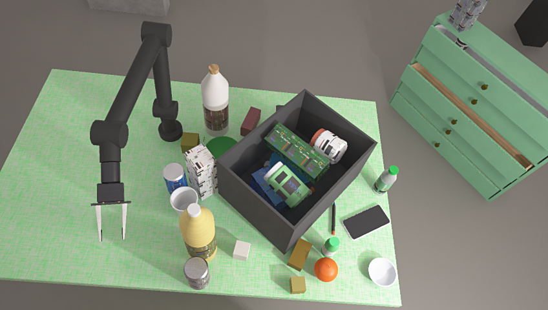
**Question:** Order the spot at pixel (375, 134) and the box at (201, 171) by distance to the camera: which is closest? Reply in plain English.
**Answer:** The box at (201, 171) is closer.

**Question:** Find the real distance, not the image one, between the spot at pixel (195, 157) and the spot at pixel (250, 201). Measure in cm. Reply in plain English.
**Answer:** Roughly 20.5 cm in a straight line.

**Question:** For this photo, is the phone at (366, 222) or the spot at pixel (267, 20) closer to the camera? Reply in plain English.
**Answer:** I'd say the phone at (366, 222).

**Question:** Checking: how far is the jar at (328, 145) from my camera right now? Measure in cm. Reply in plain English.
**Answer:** Around 115.2 cm.

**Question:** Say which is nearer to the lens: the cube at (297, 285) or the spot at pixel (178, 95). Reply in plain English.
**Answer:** The cube at (297, 285).

